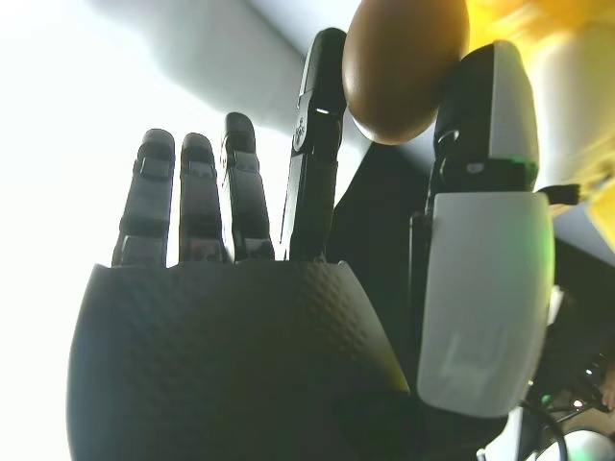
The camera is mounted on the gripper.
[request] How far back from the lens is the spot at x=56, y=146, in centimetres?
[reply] The depth of the spot at x=56, y=146 is 23.9 centimetres.
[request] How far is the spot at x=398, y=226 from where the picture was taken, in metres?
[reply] From the viewpoint of this photo, the spot at x=398, y=226 is 0.684 metres away.
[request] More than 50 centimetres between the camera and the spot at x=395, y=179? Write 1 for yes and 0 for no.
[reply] 1
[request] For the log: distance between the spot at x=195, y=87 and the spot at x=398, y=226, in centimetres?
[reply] Straight-line distance, the spot at x=195, y=87 to the spot at x=398, y=226: 51.1 centimetres.
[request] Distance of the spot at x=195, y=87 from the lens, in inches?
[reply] The range from the camera to the spot at x=195, y=87 is 11.6 inches.
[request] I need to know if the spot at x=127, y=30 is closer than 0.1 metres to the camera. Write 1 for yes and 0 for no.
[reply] 0
